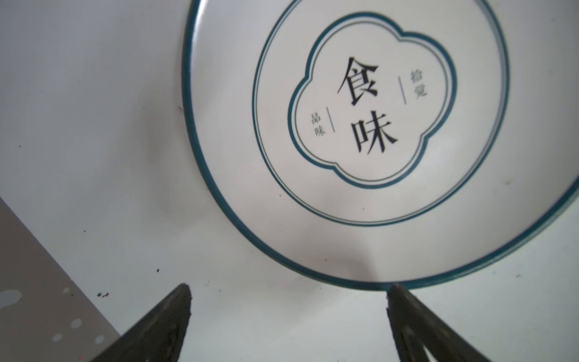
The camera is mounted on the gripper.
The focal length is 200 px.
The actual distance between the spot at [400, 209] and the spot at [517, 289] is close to 7cm.
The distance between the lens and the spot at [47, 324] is 20cm.
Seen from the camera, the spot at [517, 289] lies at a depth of 11cm.
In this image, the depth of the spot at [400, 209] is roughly 11cm.
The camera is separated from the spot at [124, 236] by 16cm.
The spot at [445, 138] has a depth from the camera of 10cm.
